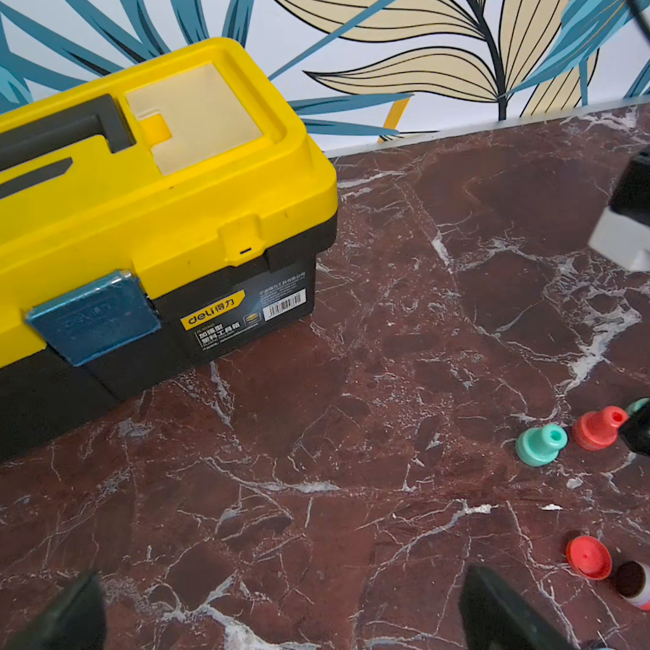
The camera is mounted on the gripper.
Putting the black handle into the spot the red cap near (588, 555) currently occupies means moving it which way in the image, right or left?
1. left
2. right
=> 2
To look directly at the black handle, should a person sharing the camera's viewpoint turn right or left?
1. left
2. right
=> 1
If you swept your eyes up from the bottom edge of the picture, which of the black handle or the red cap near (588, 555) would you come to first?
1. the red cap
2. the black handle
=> 1
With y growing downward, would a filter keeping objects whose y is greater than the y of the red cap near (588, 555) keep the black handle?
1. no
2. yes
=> 1
